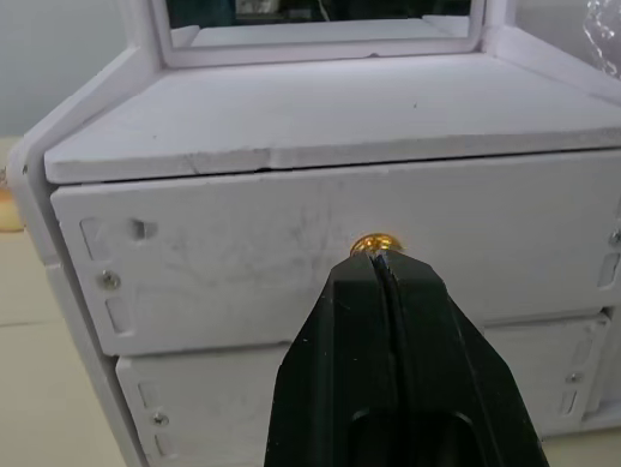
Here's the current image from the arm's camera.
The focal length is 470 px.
Now find how far the spot at column 161, row 306 is from the spot at column 463, row 317.
A) 185mm B) 90mm
B
what depth is the spot at column 67, row 299 at
A) 240mm B) 132mm
B
Estimate how far from the lens the spot at column 174, row 283 is.
A) 129mm B) 265mm C) 546mm
A
Out of the spot at column 227, row 103 and the spot at column 267, row 228, which is closer in?
A) the spot at column 267, row 228 B) the spot at column 227, row 103
A
Of the spot at column 493, row 29 and the spot at column 161, row 306, which is a longer way from the camera?
A) the spot at column 493, row 29 B) the spot at column 161, row 306
A
What's the z-distance of the spot at column 463, row 317 from the camera?
A) 120mm B) 71mm C) 42mm
B
